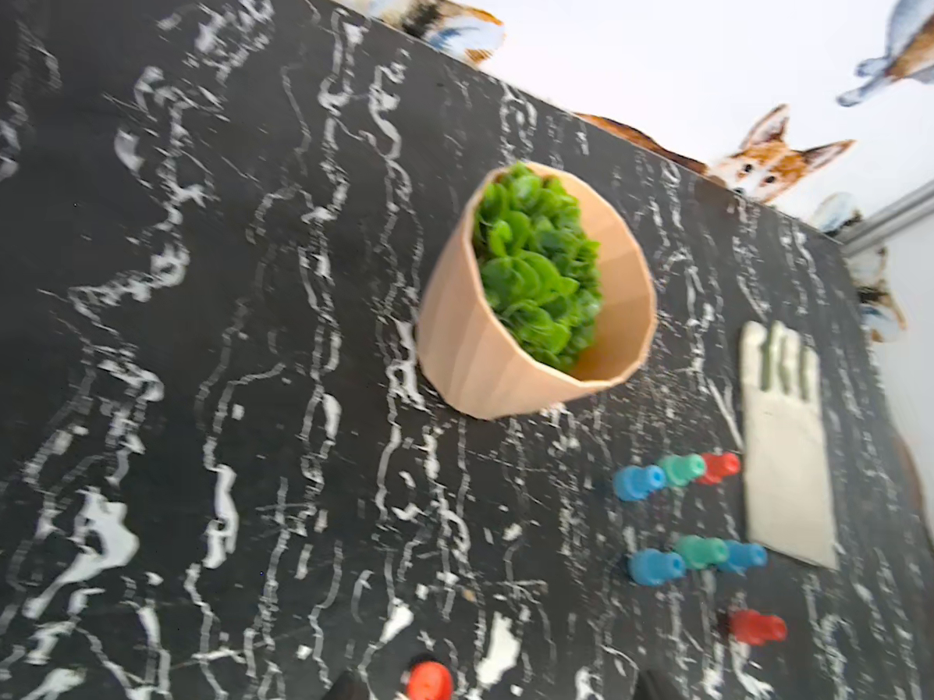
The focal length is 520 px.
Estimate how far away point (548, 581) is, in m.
0.377
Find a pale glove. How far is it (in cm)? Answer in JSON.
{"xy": [785, 470], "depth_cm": 54.6}
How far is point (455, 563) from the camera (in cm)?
34.6
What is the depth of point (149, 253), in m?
0.306
